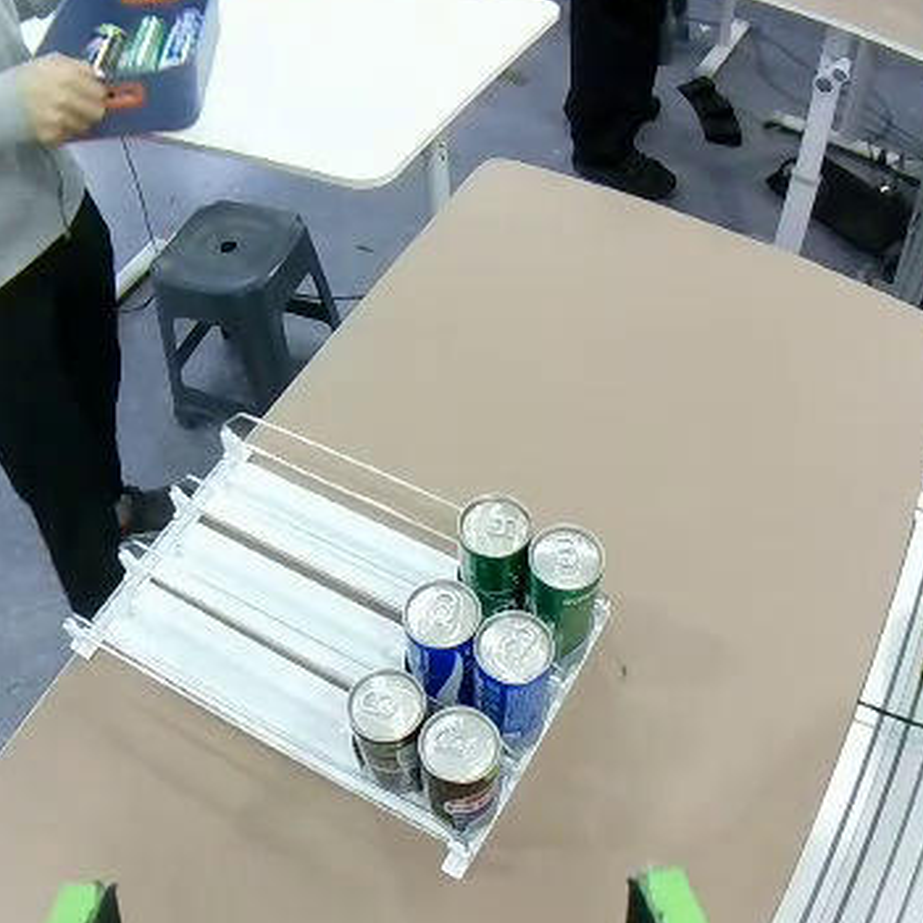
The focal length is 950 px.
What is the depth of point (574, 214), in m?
1.009
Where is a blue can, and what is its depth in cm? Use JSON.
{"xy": [516, 642], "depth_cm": 59.8}
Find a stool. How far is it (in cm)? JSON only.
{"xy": [230, 274], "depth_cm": 169.2}
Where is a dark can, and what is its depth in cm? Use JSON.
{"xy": [458, 737], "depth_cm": 58.8}
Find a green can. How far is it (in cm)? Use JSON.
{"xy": [569, 558], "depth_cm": 62.7}
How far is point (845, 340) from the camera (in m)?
0.893
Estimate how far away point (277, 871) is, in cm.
68.0
